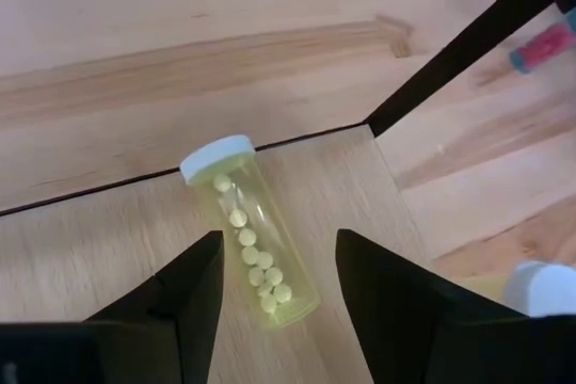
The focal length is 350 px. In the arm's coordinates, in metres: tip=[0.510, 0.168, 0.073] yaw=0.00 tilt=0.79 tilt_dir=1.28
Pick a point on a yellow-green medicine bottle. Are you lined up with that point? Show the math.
Yellow-green medicine bottle: pixel (255, 254)
Going straight down, the gripper lands at: (267, 259)
Gap right in the picture ~ -0.005 m
Gap up in the picture ~ 0.002 m
Picture right, in the arm's axes = (cos(yaw), sin(yaw)) = (cos(0.00), sin(0.00)) = (1.000, 0.000)
Picture up, in the arm's axes = (-sin(yaw), cos(yaw)) = (0.000, 1.000)
Move = gap right * picture right + gap up * picture up = -0.005 * (1.000, 0.000) + 0.002 * (0.000, 1.000) = (-0.005, 0.002) m
New position = tip + move = (0.510, 0.168) + (-0.005, 0.002) = (0.505, 0.170) m
Distance to move = sqrt((-0.005)**2 + 0.002**2) = 0.005 m
Lined up (within 0.02 m)? 0.005 < 0.02, so yes
